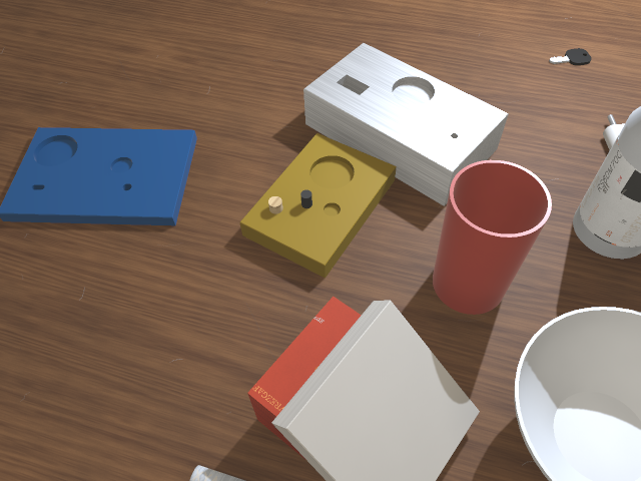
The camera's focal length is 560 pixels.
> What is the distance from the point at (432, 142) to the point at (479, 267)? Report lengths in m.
0.128
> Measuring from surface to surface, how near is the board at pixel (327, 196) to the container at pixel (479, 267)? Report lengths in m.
0.064
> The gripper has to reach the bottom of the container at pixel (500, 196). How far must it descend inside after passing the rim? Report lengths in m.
0.094
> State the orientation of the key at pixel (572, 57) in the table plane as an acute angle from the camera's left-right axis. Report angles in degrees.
10
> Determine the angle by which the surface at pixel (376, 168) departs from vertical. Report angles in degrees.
90
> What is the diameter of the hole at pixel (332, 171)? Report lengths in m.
0.035
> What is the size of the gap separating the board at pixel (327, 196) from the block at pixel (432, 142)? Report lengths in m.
0.003
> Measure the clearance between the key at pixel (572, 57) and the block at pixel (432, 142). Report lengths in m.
0.131
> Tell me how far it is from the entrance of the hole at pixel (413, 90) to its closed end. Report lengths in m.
0.007
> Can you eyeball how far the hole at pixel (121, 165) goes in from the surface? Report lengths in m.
0.003
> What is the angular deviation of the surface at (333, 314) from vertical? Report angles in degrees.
90
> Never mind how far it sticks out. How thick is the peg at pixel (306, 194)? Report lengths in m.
0.008
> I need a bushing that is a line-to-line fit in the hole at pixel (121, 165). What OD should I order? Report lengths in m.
0.018
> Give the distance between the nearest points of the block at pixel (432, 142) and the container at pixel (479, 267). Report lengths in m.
0.043
